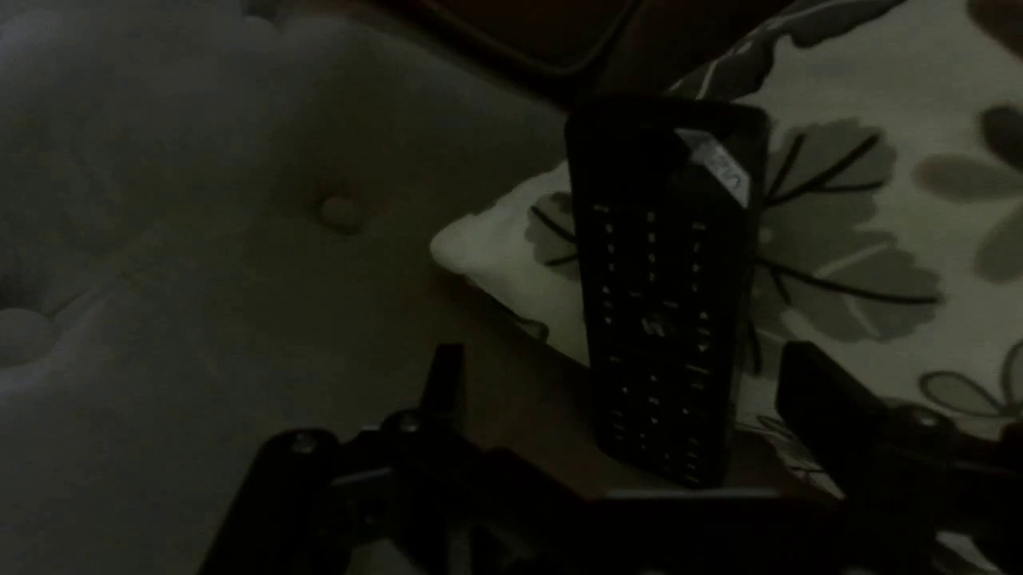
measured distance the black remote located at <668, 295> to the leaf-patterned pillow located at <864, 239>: 61 mm
